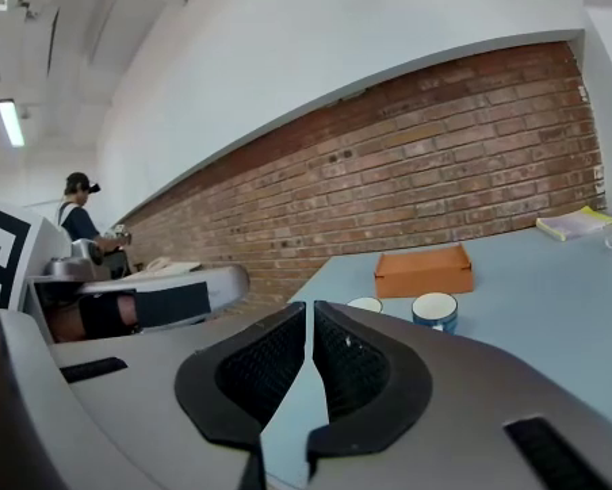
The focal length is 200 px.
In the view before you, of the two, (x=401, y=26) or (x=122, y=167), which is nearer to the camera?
(x=401, y=26)

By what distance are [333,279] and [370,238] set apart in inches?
10.27

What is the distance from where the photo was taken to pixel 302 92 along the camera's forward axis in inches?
25.28

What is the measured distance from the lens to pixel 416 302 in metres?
0.34

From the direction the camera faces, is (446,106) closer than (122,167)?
Yes

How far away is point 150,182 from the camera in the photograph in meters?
1.50

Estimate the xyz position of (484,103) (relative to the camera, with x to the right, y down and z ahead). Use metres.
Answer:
(0.640, -0.462, 0.470)

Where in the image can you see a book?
(574, 221)

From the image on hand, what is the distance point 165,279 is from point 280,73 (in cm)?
89.8

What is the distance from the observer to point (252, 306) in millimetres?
1438

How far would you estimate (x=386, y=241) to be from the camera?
2.725 feet

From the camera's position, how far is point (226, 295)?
0.13 metres

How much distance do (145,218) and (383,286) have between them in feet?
8.84

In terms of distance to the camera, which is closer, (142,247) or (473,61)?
(473,61)

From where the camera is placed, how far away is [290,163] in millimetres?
922

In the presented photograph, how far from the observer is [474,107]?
0.49 metres

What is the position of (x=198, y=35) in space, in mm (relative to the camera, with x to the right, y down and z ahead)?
(-692, -1267, 770)

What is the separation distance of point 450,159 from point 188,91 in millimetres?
1462
